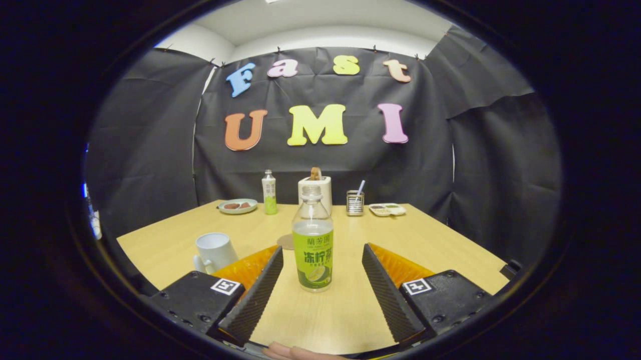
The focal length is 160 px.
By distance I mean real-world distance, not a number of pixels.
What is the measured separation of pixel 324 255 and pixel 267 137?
860 millimetres

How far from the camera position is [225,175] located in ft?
2.889

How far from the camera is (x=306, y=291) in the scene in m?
0.217

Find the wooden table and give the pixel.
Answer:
(441, 240)

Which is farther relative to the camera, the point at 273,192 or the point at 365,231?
the point at 273,192

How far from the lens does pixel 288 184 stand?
89.1 centimetres

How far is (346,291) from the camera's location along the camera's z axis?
0.714 ft

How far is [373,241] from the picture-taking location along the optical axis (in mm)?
418

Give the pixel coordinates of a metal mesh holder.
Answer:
(355,202)

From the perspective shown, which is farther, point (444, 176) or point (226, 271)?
point (444, 176)

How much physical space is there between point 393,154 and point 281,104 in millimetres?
764

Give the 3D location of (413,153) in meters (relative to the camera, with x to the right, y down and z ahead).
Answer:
(0.529, -0.203, 0.849)

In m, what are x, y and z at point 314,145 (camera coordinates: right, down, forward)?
(-0.058, -0.241, 0.882)

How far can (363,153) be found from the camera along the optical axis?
34.11 inches

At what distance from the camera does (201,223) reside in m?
0.471

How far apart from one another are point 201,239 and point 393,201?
36.51 inches

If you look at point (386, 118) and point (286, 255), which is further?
point (386, 118)

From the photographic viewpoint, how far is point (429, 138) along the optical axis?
823 millimetres

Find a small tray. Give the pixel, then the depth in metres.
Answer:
[387,209], 0.675 metres

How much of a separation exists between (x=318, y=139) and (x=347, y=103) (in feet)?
1.056
